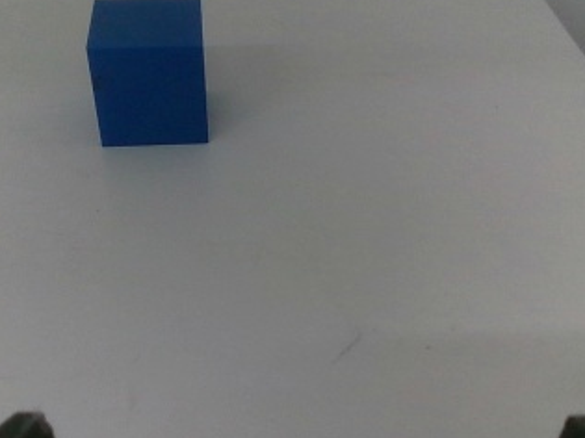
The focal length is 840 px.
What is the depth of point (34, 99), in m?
0.430
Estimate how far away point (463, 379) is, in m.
0.281
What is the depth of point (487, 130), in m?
0.404
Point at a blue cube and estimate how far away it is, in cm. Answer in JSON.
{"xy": [151, 71], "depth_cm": 37.1}
